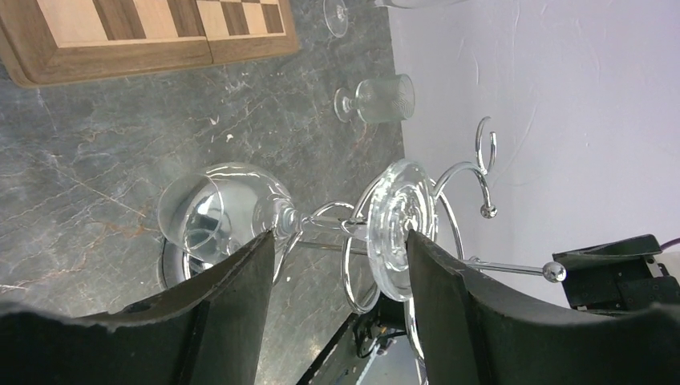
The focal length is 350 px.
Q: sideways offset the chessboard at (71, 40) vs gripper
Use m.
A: Estimate: 0.180 m to the left.
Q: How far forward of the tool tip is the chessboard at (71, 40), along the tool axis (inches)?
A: About 5.7 in.
